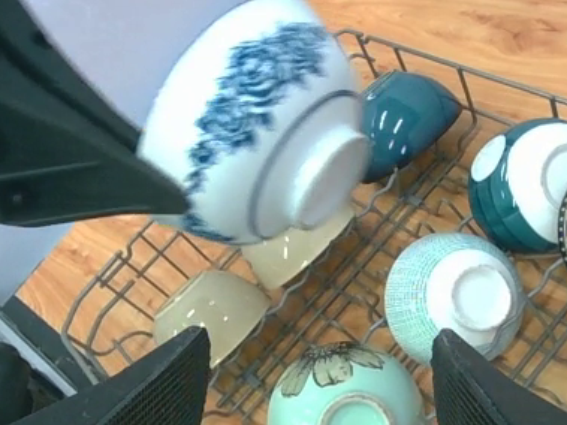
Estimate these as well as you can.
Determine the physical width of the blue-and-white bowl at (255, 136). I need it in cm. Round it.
9
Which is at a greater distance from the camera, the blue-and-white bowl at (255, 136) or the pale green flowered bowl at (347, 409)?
pale green flowered bowl
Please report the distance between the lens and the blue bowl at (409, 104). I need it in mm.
582
